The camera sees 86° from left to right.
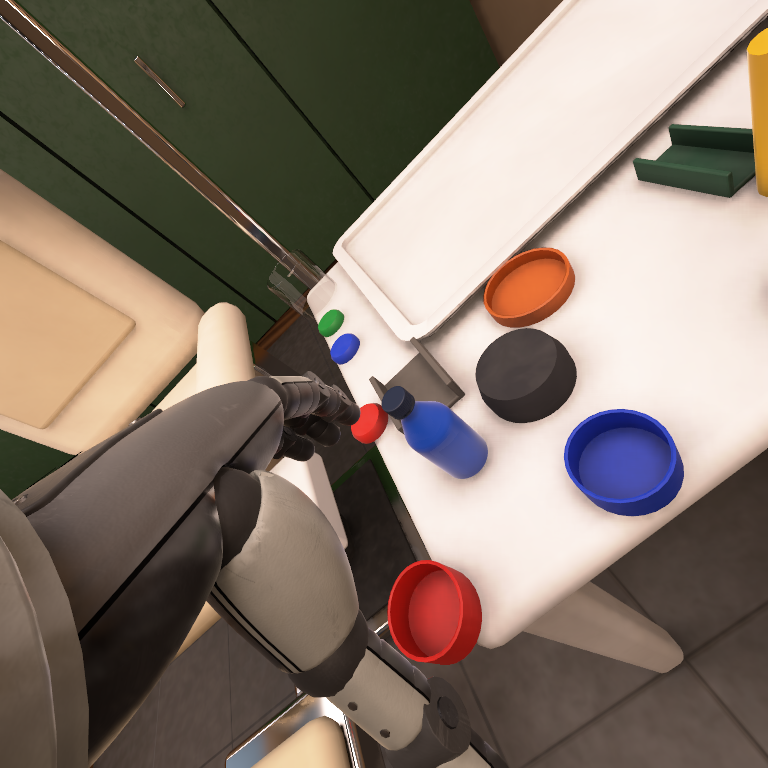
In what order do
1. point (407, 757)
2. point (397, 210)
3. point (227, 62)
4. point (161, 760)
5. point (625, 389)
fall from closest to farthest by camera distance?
point (407, 757)
point (625, 389)
point (397, 210)
point (161, 760)
point (227, 62)

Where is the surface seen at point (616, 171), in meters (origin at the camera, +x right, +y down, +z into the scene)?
(0.287, -0.262, 0.504)

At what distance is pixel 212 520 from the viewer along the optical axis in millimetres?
66

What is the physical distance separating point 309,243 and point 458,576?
2444mm

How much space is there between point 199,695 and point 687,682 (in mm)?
1663

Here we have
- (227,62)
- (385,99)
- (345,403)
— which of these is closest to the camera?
(345,403)

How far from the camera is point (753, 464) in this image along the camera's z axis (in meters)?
0.90

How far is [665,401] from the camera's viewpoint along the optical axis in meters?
0.34

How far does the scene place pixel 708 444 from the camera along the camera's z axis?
304 mm

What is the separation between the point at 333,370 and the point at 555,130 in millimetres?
1681

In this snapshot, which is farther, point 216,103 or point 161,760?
point 216,103

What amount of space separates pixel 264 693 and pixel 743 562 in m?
1.46

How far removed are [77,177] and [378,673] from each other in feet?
8.59

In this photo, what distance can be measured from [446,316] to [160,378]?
1.01 meters

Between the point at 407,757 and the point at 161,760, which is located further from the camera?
the point at 161,760

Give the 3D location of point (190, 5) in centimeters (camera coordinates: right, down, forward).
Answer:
(-84.4, -165.1, 178.3)

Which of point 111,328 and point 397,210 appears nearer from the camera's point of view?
point 397,210

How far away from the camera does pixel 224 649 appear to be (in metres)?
1.64

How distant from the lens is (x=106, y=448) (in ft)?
0.23

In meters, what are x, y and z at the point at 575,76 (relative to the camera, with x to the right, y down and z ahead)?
(0.308, -0.495, 0.657)

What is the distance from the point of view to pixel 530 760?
34.70 inches

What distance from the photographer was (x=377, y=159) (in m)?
2.38

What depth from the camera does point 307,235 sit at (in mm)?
2476
